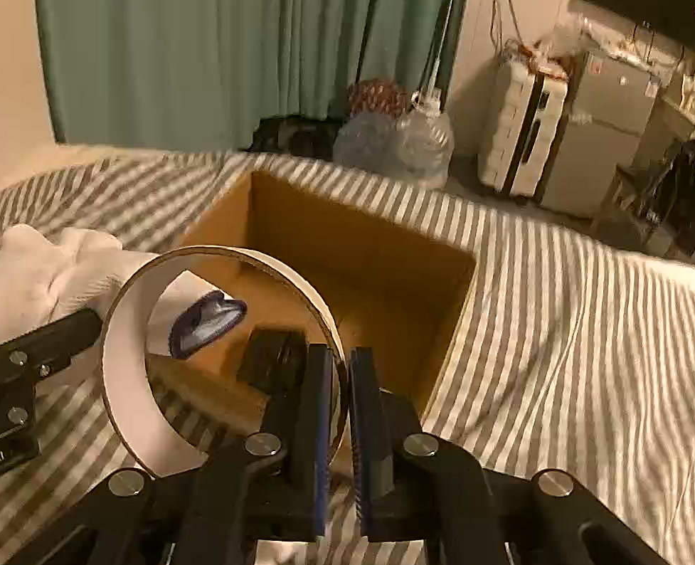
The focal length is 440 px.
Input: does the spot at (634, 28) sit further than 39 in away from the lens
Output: Yes
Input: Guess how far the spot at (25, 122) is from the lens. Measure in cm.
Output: 64.8 cm
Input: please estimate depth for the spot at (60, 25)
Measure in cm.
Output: 65.4 cm
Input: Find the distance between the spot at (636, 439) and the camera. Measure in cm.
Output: 33.6 cm
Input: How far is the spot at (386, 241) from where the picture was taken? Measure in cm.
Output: 37.9 cm
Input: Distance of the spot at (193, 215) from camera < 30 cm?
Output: No
